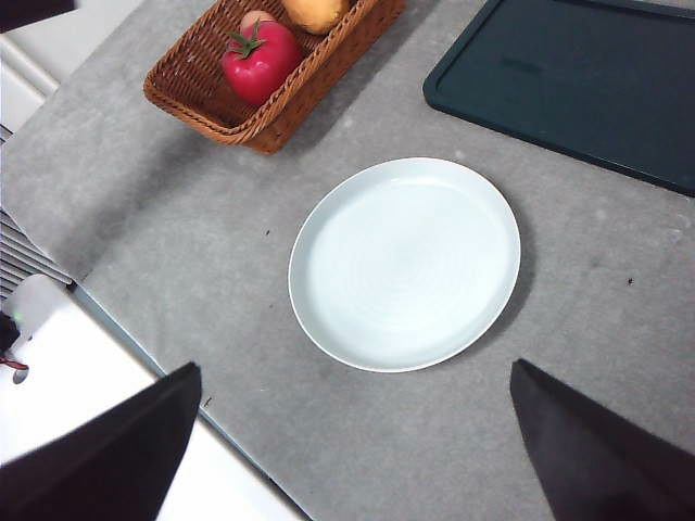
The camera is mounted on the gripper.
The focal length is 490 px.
Prompt: Estimate depth: the dark tray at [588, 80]. Use m. Return JSON.
Response: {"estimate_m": 0.410}

Prompt: Tell me whether the jaws would still fall short of the tomato once pushed 0.2 m along their axis. Return JSON.
Response: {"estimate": true}

Prompt: What's the along-axis gap between the gripper tips and the white plate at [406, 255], in m? Return JSON.
Response: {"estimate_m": 0.265}

Prompt: Give the lateral move that would center the gripper on the tomato. Use m. Return JSON. Positive means right.
Response: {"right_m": -0.088}

Prompt: For the next grasp on the white plate, shift left or shift right? Return JSON.
Response: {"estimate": "right"}

Prompt: How far do the fingertips need to slide left or right to match up with the dark tray, in m? Return JSON. Positive means right.
Response: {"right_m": 0.193}

